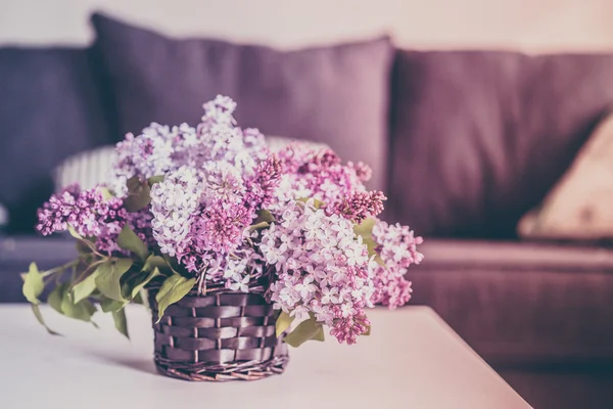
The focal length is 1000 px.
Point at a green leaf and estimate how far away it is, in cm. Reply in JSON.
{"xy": [173, 291], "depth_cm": 103.3}
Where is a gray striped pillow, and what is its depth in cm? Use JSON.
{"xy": [105, 158], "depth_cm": 209.4}
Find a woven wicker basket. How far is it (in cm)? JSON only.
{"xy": [218, 337], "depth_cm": 107.2}
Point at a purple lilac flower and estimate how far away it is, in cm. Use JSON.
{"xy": [319, 268], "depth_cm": 102.1}
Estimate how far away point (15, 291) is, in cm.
179.3
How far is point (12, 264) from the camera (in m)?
1.798
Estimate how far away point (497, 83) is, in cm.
232.4
